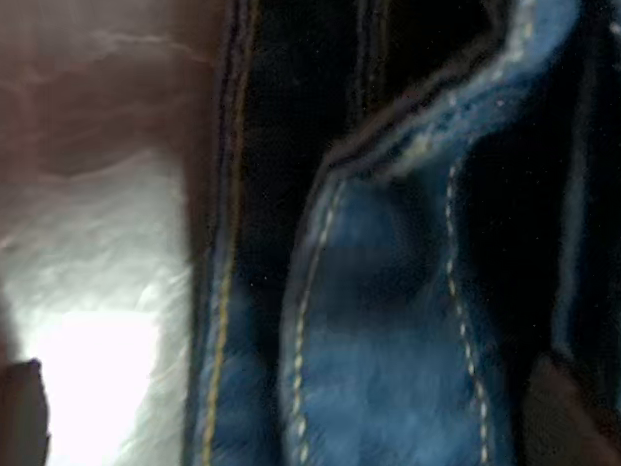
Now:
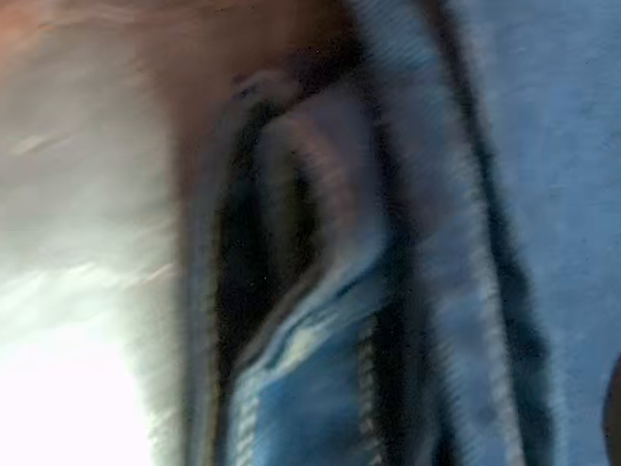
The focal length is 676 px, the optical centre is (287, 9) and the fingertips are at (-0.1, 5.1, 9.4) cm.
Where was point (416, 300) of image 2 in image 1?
[598, 98]
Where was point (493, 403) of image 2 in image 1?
out of view
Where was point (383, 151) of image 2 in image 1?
out of view
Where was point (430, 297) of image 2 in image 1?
out of view
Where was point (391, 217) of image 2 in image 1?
out of view
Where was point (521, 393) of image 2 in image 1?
out of view
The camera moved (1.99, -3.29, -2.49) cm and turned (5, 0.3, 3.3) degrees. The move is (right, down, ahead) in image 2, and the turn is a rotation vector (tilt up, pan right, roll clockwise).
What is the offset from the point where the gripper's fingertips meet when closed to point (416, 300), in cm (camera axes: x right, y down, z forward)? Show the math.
In image 1: (598, 98)
Lens distortion: small
Without the rotation = (598, 98) rotated by (-5, -0.3, -3.3) degrees = (604, 140)
Parallax in x = 604 - 416 = 188 px
Pixels from centre = 604 - 287 = 317 px
Depth = (focal length * move right - pixels from centre * move ahead) / parallax = (676 * 1.99 - 317 * (-2.49)) / 188 = (1345.24 - (-789.33)) / 188 = 2134.57 / 188 = 11.4 cm
Right of the camera ≈ 2.2 cm
Down from the camera ≈ 4.6 cm
From the fingertips = (right, down, depth) - fingertips = (2.2, 4.6, 11.4) - (-0.1, 5.1, 9.4) = (2.3, -0.5, 2.0) cm
Would closing now pinch that exact spot? no
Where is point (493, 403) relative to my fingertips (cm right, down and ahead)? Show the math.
In image 1: out of view, so can't triangulate
Estimated depth ≈ 11.7 cm
Right of the camera ≈ 3.6 cm
Down from the camera ≈ 6.4 cm
From the fingertips = (right, down, depth) - fingertips = (3.6, 6.4, 11.7) - (-0.1, 5.1, 9.4) = (3.7, 1.3, 2.3) cm
Would closing now pinch that exact spot? no
